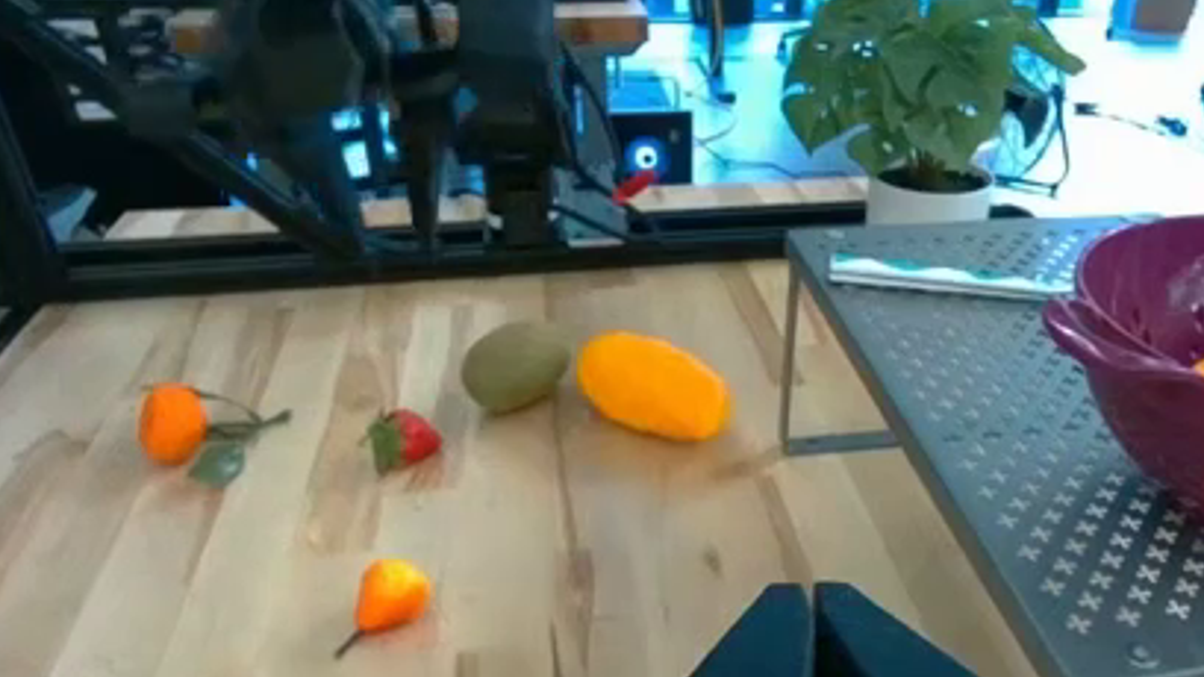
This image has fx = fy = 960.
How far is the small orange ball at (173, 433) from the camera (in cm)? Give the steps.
Real size: about 4.5 cm
Endpoints: (173, 384), (173, 463)
Size in pixels = 463 - 384 = 79 px
Distance = focal length * real size / size in pixels = 960 * 4.5 / 79 = 54.7 cm
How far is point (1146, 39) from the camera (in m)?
4.723
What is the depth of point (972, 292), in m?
0.441
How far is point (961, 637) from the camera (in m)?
0.455
